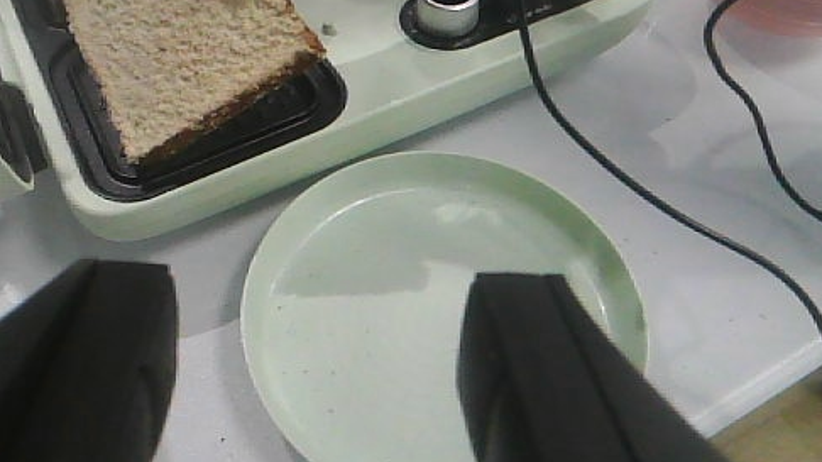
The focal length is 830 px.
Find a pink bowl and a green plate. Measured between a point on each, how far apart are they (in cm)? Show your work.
Pink bowl: at (817, 0), depth ≈ 46.1 cm
Green plate: at (362, 271), depth ≈ 41.5 cm
Gap across the image ≈ 29.0 cm
Depth gap = 46.1 - 41.5 = 4.6 cm
Total distance = sqrt(gap across the image^2 + depth gap^2) = sqrt(29.0^2 + 4.6^2) = 29.4 cm
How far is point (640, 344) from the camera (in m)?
0.38
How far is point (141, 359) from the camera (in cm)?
9.4
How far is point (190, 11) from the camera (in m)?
0.37
